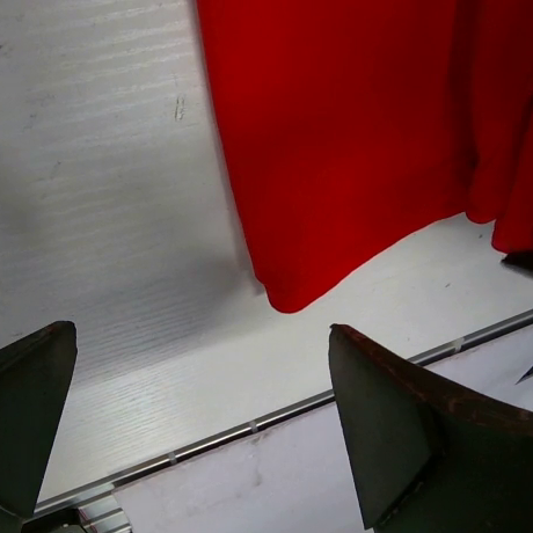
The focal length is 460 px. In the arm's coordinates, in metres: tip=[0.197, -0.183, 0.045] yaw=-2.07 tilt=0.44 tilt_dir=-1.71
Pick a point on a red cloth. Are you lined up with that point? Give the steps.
Red cloth: pixel (375, 121)
Going straight down, the gripper lands at: (166, 270)
Error right in the picture ≈ 0.078 m
Error up in the picture ≈ 0.048 m
Picture right, in the arm's axes = (cos(yaw), sin(yaw)) = (cos(-2.07), sin(-2.07)) = (-0.479, -0.878)
Picture up, in the arm's axes = (-sin(yaw), cos(yaw)) = (0.878, -0.479)
Move = error right · picture right + error up · picture up = 0.078 · (-0.479, -0.878) + 0.048 · (0.878, -0.479) = (0.005, -0.091) m
New position = tip + move = (0.197, -0.183) + (0.005, -0.091) = (0.202, -0.274) m
Length of the move = √(0.005² + (-0.091)²) = 0.091 m
Lined up (within 0.02 m)? 0.091 ≥ 0.02, so no
